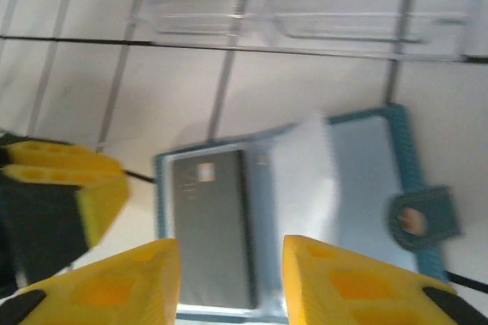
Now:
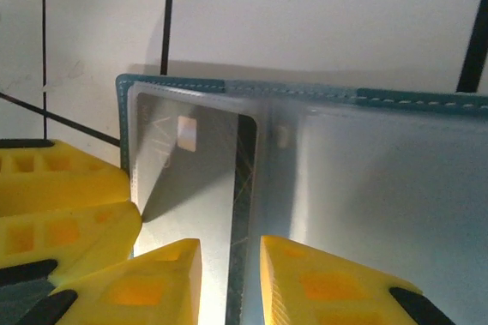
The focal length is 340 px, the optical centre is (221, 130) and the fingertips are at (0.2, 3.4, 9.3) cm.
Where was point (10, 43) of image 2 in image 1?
[72, 109]
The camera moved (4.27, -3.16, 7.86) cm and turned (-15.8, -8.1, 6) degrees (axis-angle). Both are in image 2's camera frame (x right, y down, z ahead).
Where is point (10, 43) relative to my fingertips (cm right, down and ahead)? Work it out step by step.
Same point in image 1: (72, 109)
Lens distortion: small
With the camera's turn undone = (72, 109) rotated by (15.8, 8.1, -6) degrees = (114, 28)
Disparity in x = 114 − 10 = 104 px
Pixels from centre = 114 − 221 = -107 px
Depth = (focal length × move right − pixels from centre × move ahead) / disparity = (340 × 4.27 − (-107) × 7.86) / 104 = (1451.8 − (-841.02)) / 104 = 2292.82 / 104 = 22.0 cm
Right of the camera ≈ -13.8 cm
Down from the camera ≈ -5.7 cm
From the fingertips = (right, down, depth) − fingertips = (-13.8, -5.7, 22.0) − (0.2, 3.4, 9.3) = (-14.0, -9.1, 12.7) cm
Between the fingers? no
